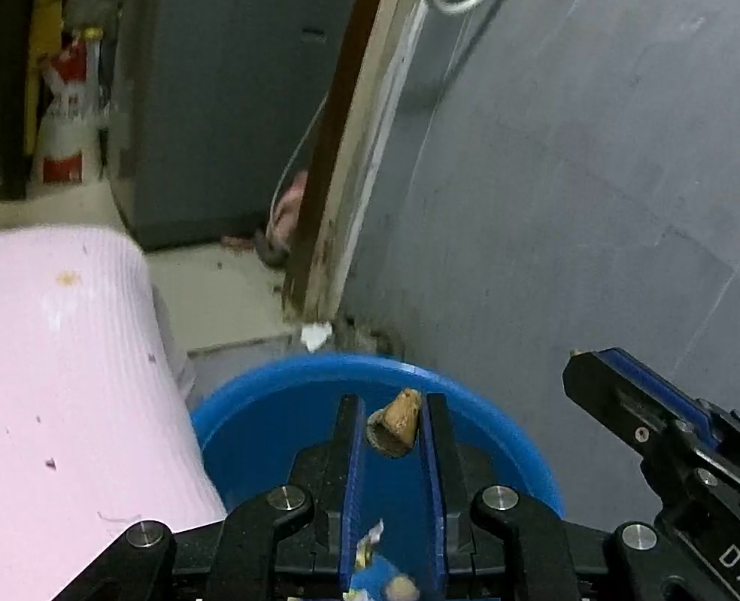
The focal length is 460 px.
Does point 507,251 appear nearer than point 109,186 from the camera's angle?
Yes

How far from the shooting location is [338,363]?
1.255ft

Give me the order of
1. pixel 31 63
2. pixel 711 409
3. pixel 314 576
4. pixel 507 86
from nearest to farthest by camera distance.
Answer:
pixel 314 576 < pixel 711 409 < pixel 507 86 < pixel 31 63

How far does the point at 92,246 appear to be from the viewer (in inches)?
10.51

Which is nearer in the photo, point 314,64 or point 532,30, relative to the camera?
point 532,30

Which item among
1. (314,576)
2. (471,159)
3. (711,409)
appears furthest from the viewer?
(471,159)

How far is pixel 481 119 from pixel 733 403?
598 mm

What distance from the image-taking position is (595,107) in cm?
56.1

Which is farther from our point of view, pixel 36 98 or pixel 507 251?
pixel 36 98

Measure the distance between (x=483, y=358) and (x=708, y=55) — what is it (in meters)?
0.623

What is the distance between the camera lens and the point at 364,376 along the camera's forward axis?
0.385 m

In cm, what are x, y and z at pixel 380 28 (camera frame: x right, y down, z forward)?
(1.5, -47.4, 70.8)

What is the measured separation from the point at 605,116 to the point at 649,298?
261 mm

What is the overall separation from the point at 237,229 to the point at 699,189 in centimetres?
109.3

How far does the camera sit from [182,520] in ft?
0.485

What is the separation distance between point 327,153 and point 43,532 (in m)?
0.850

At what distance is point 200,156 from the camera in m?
1.022

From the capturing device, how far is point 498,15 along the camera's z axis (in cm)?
65.9

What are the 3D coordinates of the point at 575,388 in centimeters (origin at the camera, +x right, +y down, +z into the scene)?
(7.1, 3.1, 14.7)

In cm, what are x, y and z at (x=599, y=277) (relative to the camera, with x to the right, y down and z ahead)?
(32.8, -3.2, 60.2)

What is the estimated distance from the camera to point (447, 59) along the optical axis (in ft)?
2.497

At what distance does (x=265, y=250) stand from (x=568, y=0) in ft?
3.112

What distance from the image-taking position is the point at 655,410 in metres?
0.122
